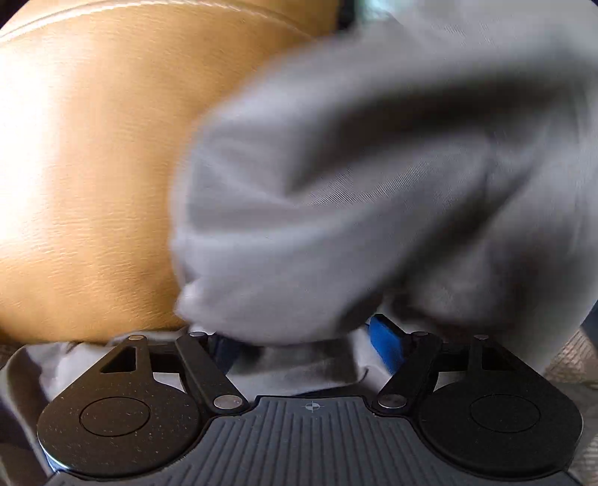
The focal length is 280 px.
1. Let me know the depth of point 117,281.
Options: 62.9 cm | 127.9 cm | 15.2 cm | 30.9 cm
15.2 cm
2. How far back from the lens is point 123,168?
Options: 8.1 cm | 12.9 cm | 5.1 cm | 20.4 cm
12.9 cm
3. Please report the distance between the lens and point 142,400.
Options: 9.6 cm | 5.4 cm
5.4 cm
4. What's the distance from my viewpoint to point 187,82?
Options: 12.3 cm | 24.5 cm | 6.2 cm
12.3 cm
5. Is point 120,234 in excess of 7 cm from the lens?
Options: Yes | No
Yes
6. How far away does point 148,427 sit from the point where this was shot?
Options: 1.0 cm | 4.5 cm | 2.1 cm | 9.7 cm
4.5 cm
